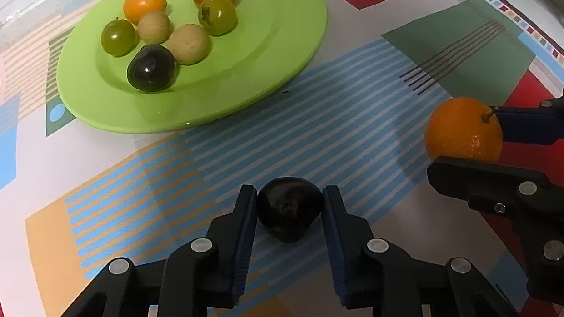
[request] From the camera's angle, does the dark plum head right if it's pushed away from the dark fruit near (289, 208)? Format: JSON
[reply] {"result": "no"}
[request] If the dark plum should be pushed toward the dark fruit near (289, 208), do the fingers go on its left or right side in the camera image? Format: JSON
[reply] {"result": "left"}
